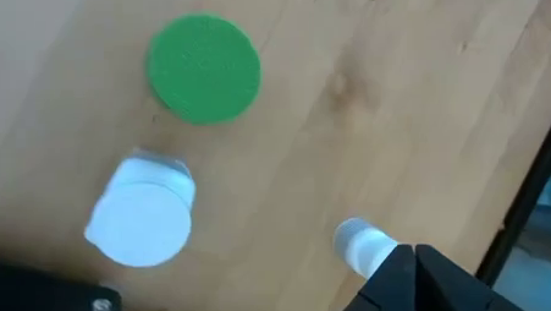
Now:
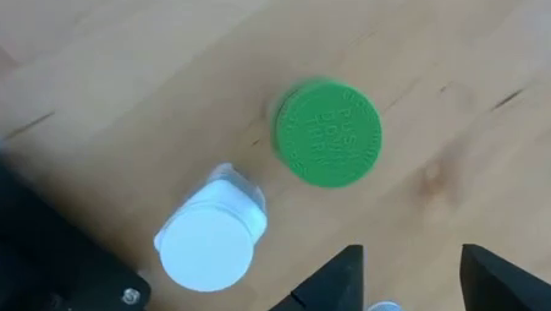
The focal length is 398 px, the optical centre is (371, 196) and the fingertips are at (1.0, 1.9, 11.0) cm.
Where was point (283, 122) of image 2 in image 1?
[154, 72]
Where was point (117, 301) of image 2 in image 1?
out of view
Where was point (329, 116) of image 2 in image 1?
[195, 50]
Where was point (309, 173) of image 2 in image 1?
[201, 113]
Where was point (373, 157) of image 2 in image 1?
[257, 74]
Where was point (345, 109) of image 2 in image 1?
[207, 37]
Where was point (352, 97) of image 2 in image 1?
[209, 23]
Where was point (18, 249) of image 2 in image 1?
out of view
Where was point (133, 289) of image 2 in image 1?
[101, 299]
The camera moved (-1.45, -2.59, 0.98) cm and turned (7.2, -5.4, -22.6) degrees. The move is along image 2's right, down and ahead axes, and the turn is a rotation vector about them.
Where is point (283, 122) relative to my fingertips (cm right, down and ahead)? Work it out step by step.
Match in image 1: (154, 72)
Lens distortion: small
Without the rotation = (154, 72) rotated by (-7.2, 5.4, 22.6) degrees = (256, 67)
Disparity in y = 67 - 122 = -55 px
Pixels from centre = 67 - 196 = -129 px
Depth = (focal length * move down - pixels from centre * move ahead) / disparity = (398 * (-2.59) - (-129) * 0.98) / (-55) = (-1030.82 - (-126.42)) / (-55) = -904.4 / (-55) = 16.4 cm
Right of the camera = (x - centre x) * depth / focal length = (283 - 371) * 16.4 / 398 = -3.6 cm
Down from the camera = (y - centre y) * depth / focal length = (122 - 196) * 16.4 / 398 = -3.0 cm
Offset = (right, down, depth) - fingertips = (-3.6, -3.0, 16.4) - (1.0, 1.9, 11.0) = (-4.6, -4.9, 5.4) cm
Between the fingers? no
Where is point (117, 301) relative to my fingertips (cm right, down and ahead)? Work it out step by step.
Match in image 1: out of view, so can't triangulate
Depth ~ 21.8 cm
Right of the camera ~ -14.1 cm
Down from the camera ~ 5.8 cm
Offset = (right, down, depth) - fingertips = (-14.1, 5.8, 21.8) - (1.0, 1.9, 11.0) = (-15.1, 3.9, 10.8) cm
Between the fingers? no
